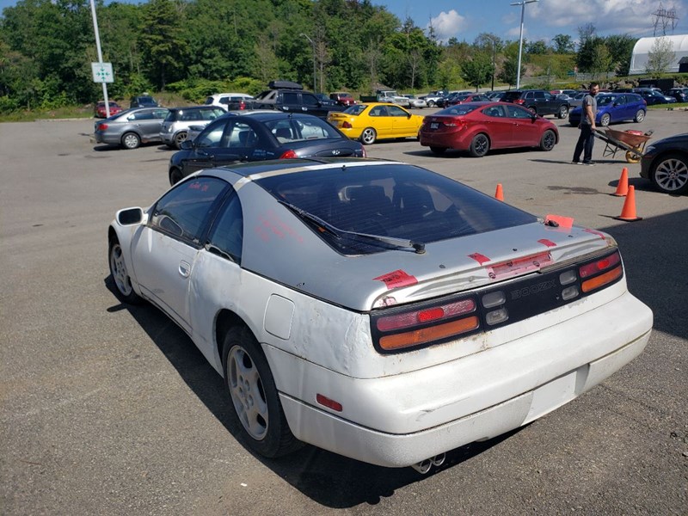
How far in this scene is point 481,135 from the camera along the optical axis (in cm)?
1670

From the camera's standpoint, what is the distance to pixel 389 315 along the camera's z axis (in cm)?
236

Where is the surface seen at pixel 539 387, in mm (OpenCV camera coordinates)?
(885, 586, 2629)

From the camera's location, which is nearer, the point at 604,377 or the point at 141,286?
the point at 604,377

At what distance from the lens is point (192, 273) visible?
3611 millimetres

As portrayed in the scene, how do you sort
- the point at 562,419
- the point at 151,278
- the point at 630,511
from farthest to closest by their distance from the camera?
the point at 151,278 > the point at 562,419 > the point at 630,511

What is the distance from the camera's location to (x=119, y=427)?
3387 mm

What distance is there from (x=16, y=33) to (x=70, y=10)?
16864mm

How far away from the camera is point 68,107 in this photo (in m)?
66.4

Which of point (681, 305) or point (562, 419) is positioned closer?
point (562, 419)

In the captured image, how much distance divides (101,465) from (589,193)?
9.79 m

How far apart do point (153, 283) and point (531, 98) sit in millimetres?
33154

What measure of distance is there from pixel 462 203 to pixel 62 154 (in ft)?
71.8

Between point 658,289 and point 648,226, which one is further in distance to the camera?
point 648,226

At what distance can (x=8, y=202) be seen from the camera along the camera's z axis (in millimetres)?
11766

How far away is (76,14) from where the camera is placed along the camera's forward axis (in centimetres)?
6844

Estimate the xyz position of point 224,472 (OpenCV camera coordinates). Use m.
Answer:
(-0.61, 1.09, 2.96)

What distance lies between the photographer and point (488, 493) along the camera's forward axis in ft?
8.96

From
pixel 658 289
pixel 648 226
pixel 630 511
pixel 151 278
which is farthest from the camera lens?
pixel 648 226

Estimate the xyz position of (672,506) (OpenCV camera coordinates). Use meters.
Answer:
(1.48, 1.12, 2.62)

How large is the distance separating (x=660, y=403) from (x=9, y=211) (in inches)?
436

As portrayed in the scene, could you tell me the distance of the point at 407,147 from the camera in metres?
20.5

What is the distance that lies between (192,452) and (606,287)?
237 cm
